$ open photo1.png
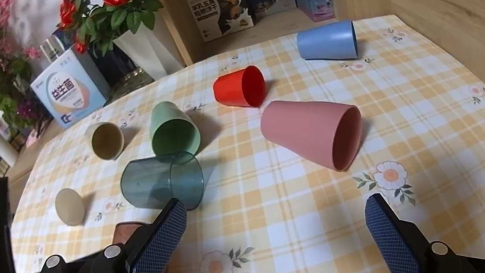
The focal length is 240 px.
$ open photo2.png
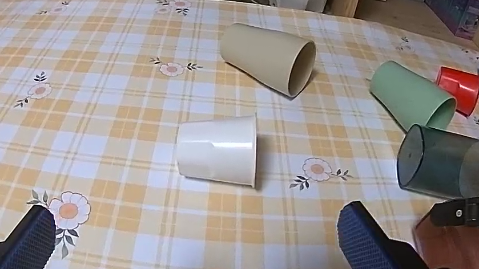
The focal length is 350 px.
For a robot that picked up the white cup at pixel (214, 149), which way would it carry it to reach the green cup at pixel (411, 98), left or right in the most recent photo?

right

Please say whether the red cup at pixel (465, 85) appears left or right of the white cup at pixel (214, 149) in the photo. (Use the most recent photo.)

right

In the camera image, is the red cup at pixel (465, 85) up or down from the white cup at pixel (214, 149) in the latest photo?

up

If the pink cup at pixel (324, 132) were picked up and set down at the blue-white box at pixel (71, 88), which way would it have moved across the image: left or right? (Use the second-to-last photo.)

left

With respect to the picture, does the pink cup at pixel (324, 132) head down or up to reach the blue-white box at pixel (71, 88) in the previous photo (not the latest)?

up

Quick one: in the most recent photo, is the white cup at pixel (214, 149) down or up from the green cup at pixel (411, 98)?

down

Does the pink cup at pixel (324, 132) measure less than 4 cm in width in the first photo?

no

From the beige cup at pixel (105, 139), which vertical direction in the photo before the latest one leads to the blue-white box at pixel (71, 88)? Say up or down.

up

